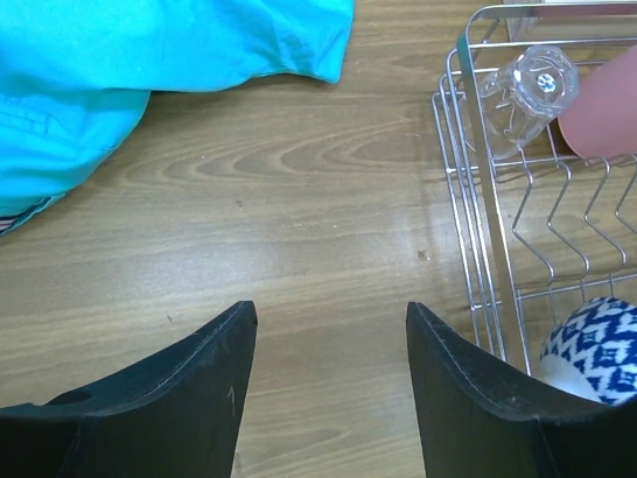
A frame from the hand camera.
the depth move for the blue-patterned bowl near 611,353 to reach the dish rack near 560,231, relative to the camera, is farther
As seen in the photo, from the gripper the dish rack near 560,231 is off to the right.
The answer for where the blue-patterned bowl near 611,353 is vertically in the image relative to the dish rack near 560,231 is down.
The gripper backs away from the blue-patterned bowl near 611,353 by moving to the left.
